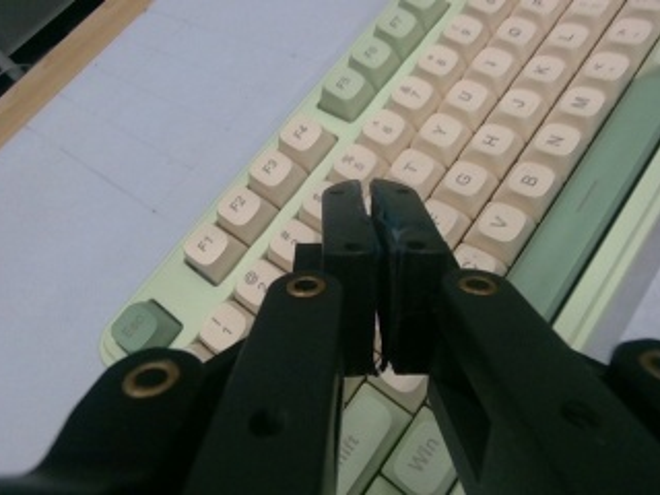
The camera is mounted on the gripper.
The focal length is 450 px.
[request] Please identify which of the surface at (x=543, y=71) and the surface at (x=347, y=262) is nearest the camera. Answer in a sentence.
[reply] The surface at (x=347, y=262) is closer.
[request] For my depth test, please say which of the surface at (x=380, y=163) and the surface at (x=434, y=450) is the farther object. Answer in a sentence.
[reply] That would be the surface at (x=380, y=163).
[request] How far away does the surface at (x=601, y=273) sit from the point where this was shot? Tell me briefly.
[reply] Roughly 14 cm from the viewpoint.
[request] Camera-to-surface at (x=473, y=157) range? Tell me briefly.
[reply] Around 16 cm.
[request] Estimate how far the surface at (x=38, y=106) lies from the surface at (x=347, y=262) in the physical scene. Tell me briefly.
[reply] Around 36 cm.
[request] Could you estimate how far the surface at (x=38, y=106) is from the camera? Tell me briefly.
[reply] Depth: 34 cm.
